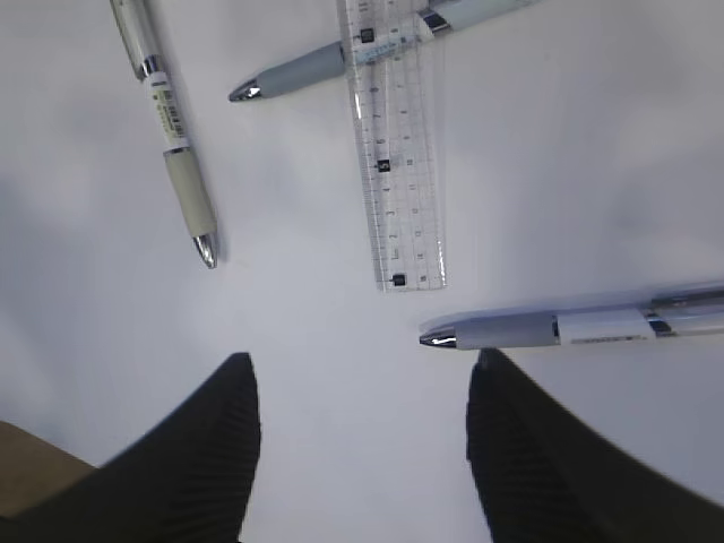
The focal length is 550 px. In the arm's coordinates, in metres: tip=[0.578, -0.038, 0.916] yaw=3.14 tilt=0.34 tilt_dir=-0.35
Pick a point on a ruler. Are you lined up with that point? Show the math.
Ruler: pixel (390, 115)
Where the gripper would land: (443, 226)
Offset right in the image ≈ -0.023 m
Offset up in the image ≈ 0.044 m
Image right, in the arm's axes = (cos(yaw), sin(yaw)) = (cos(3.14), sin(3.14)) = (-1.000, 0.002)
Image up, in the arm's axes = (-sin(yaw), cos(yaw)) = (-0.002, -1.000)
Move = offset right * image right + offset up * image up = -0.023 * (-1.000, 0.002) + 0.044 * (-0.002, -1.000) = (0.023, -0.044) m
Target = tip + move = (0.578, -0.038) + (0.023, -0.044) = (0.601, -0.082) m
Length of the move = sqrt(0.023^2 + (-0.044)^2) = 0.050 m
Lined up (within 0.02 m)? 0.050 >= 0.02, so no
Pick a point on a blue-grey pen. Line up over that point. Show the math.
Blue-grey pen: pixel (687, 313)
Where the gripper would land: (443, 226)
Offset right in the image ≈ 0.092 m
Offset up in the image ≈ -0.023 m
Image right, in the arm's axes = (cos(yaw), sin(yaw)) = (cos(3.14), sin(3.14)) = (-1.000, 0.002)
Image up, in the arm's axes = (-sin(yaw), cos(yaw)) = (-0.002, -1.000)
Move = offset right * image right + offset up * image up = 0.092 * (-1.000, 0.002) + (-0.023) * (-0.002, -1.000) = (-0.092, 0.023) m
Target = tip + move = (0.578, -0.038) + (-0.092, 0.023) = (0.486, -0.015) m
Length of the move = sqrt((-0.092)^2 + 0.023^2) = 0.095 m
Lined up before the move (within 0.02 m)? 0.095 >= 0.02, so no
